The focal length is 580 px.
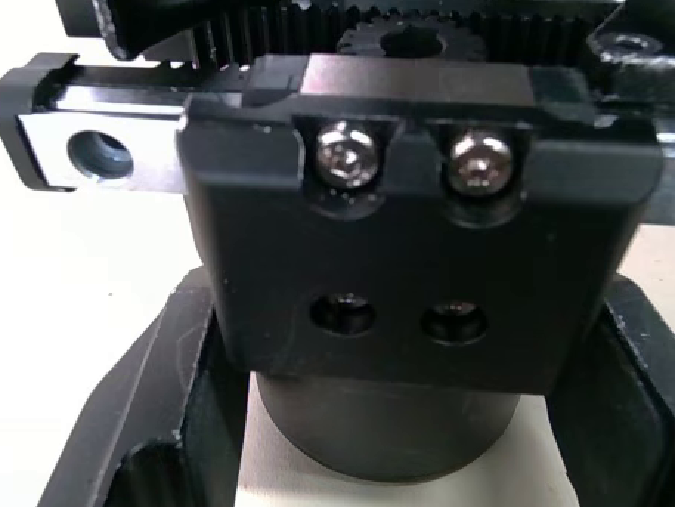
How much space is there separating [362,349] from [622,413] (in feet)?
0.097

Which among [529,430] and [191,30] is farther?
[529,430]

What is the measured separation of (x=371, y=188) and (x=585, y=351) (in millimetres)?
38

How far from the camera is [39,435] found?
97 millimetres

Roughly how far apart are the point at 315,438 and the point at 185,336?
0.030 metres

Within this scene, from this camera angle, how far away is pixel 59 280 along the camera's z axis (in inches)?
4.70

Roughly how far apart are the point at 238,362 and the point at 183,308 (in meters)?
0.012

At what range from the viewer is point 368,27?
0.066m

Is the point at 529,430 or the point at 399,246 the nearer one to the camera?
the point at 399,246

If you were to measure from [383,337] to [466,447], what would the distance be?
0.127 ft

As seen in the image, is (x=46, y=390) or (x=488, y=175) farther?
(x=46, y=390)

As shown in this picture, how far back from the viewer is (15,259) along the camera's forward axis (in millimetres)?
123

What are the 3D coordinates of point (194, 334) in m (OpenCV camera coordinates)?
(-0.017, 0.009, 0.068)

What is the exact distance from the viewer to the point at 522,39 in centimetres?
7.0

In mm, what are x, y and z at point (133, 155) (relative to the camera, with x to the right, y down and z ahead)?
(-21, -10, 61)

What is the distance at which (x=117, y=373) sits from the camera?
0.065 meters

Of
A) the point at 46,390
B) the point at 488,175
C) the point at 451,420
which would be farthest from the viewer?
the point at 46,390

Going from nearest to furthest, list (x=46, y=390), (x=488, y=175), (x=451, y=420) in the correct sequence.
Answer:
(x=488, y=175)
(x=451, y=420)
(x=46, y=390)

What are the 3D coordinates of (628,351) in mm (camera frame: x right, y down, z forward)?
(32, 11, 65)

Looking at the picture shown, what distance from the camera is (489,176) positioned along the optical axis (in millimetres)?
51

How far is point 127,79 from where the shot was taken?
0.203 feet

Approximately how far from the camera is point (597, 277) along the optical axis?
5.5 cm

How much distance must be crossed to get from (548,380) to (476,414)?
0.019 meters
